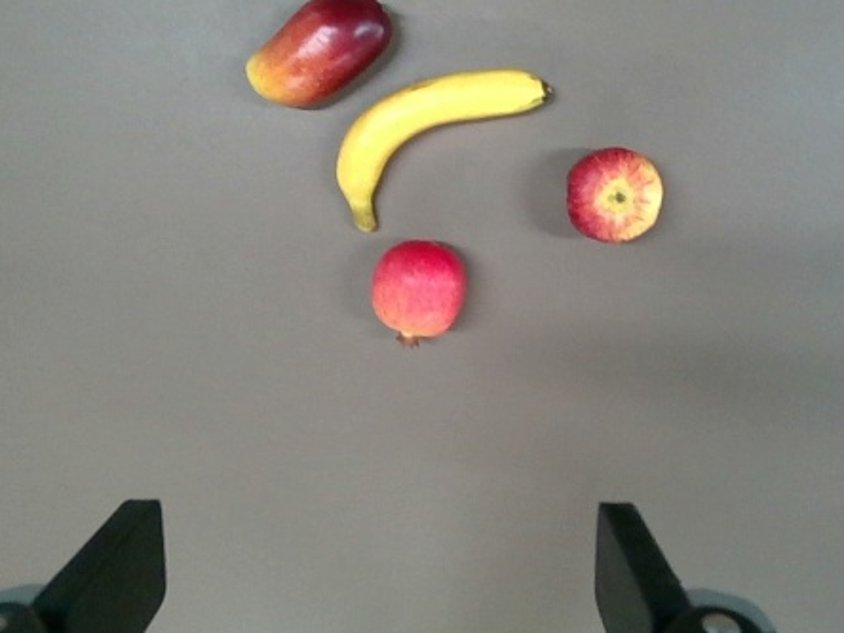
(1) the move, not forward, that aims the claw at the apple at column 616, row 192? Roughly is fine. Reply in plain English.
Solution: About 15 centimetres to the right and 8 centimetres up.
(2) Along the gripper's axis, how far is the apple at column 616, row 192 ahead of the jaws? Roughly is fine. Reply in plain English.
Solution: The apple at column 616, row 192 is 40 centimetres ahead.
